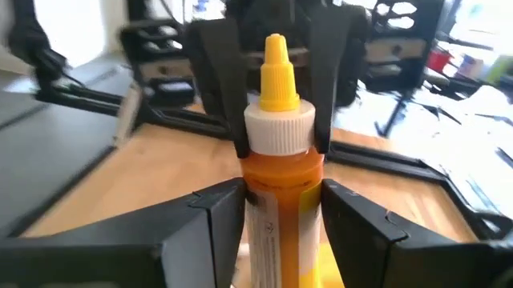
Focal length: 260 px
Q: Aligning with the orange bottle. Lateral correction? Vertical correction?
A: Left: 0.1 in, up: 0.6 in
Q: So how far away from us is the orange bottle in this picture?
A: 3.6 in
